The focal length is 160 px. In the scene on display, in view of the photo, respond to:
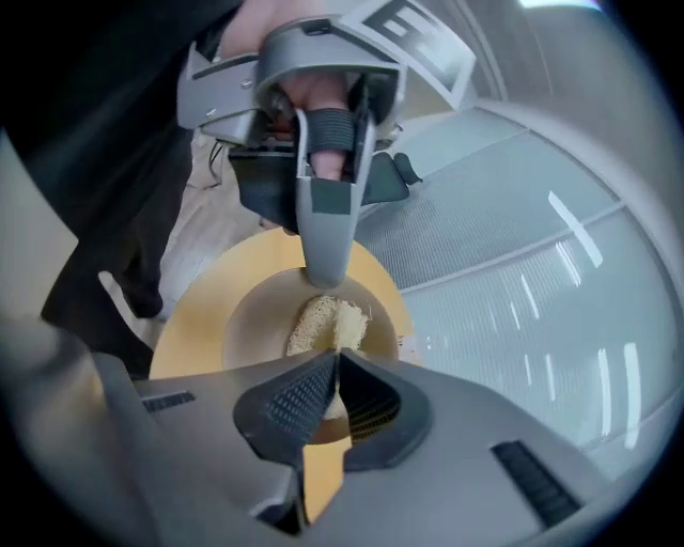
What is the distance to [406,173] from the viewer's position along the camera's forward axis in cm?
112.9

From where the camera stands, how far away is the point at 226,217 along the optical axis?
0.99 m

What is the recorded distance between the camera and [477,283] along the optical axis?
742 mm

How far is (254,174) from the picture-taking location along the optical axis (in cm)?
9.1

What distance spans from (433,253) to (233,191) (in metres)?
1.58

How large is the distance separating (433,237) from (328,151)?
4.070ft

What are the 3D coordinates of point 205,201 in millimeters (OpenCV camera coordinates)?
(-959, -489, 888)

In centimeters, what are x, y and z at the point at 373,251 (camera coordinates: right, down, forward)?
(29.4, -17.4, 145.7)

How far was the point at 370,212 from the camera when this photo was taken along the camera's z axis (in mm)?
1764

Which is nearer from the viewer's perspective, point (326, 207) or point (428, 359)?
point (326, 207)

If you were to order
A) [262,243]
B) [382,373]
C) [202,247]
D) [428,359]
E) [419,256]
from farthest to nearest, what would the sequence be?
[419,256] > [202,247] > [428,359] > [262,243] > [382,373]

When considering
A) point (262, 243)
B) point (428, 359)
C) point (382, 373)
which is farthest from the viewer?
point (428, 359)

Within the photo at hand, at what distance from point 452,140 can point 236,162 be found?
7.625ft

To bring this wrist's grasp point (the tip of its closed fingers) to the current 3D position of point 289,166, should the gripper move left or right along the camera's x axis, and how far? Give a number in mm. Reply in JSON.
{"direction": "left", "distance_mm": 24}

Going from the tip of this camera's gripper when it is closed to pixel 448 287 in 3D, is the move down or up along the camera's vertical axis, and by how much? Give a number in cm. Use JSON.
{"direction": "down", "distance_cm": 5.1}

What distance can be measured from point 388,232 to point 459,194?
68.1 centimetres

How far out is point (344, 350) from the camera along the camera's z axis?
0.10 metres

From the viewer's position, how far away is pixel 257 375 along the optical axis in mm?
63

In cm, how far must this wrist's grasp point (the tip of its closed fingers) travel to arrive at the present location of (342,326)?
2.0

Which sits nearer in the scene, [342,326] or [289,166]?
[289,166]

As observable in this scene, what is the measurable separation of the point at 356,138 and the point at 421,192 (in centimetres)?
164.2

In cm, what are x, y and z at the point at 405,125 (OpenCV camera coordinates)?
(91.3, -206.9, 174.5)

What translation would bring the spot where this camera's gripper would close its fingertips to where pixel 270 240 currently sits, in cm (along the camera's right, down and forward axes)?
(-15.5, -12.1, 24.2)

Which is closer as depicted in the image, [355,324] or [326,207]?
[326,207]

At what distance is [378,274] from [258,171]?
65.7 cm

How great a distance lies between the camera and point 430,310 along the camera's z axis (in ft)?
2.86

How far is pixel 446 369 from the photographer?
0.66 meters
